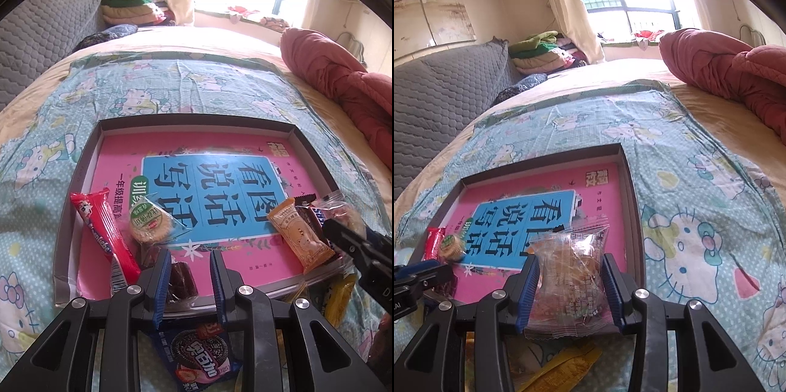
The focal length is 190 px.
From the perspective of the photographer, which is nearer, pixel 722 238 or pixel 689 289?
pixel 689 289

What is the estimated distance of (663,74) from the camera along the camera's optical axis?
70.7 cm

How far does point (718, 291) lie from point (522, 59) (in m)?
1.995

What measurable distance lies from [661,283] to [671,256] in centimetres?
2.9

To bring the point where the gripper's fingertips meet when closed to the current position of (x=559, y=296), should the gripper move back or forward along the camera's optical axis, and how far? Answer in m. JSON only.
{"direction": "back", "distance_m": 0.026}

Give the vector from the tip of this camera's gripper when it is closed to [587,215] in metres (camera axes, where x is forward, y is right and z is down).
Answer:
(0.080, 0.009, -0.026)

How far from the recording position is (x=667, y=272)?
0.143 meters

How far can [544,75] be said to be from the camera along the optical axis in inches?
46.44

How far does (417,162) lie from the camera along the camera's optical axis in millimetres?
498

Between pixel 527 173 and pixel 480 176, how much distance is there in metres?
0.098

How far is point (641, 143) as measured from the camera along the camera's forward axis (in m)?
0.299

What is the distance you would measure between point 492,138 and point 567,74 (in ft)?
3.311

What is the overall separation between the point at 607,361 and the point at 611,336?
2.2 centimetres

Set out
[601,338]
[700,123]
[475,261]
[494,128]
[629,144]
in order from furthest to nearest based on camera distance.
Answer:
[494,128], [700,123], [629,144], [475,261], [601,338]

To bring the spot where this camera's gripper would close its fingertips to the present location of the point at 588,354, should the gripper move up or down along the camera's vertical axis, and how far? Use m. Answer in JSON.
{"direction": "down", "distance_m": 0.051}

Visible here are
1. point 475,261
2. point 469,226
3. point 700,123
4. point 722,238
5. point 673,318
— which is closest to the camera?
point 673,318

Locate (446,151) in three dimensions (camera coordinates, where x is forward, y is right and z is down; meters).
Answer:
(0.545, -0.548, -0.191)

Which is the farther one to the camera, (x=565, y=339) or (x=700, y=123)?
(x=700, y=123)

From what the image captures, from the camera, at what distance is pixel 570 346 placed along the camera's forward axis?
3.80 inches

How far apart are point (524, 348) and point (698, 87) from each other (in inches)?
31.87

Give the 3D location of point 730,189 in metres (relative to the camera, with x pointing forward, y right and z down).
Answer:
(0.195, 0.187, -0.013)

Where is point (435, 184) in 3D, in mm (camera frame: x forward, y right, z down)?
(372, -415, -43)

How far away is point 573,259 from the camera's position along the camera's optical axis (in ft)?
0.366

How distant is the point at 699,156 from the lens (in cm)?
25.1

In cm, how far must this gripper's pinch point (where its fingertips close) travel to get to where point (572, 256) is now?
1.5

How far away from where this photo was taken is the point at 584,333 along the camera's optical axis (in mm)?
94

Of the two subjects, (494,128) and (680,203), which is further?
(494,128)
